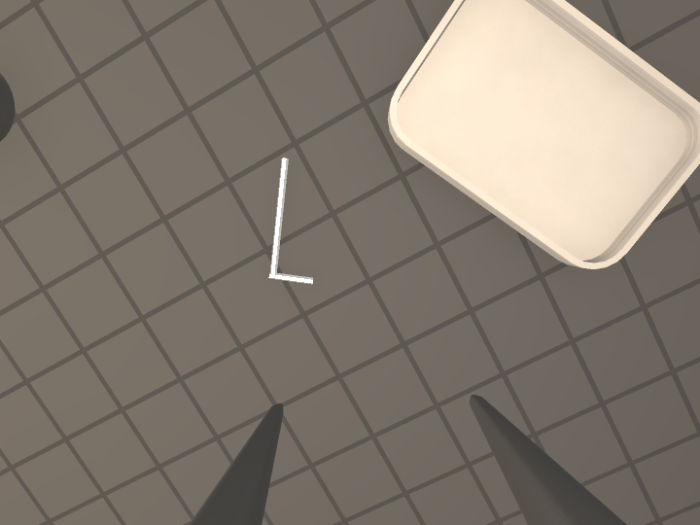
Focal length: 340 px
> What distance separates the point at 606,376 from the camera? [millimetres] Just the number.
228
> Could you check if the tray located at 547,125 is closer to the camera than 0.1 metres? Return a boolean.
False
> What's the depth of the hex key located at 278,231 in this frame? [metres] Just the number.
0.218
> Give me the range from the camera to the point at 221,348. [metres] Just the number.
0.233
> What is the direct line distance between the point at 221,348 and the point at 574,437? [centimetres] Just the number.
25.1
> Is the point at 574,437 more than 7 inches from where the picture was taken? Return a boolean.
True
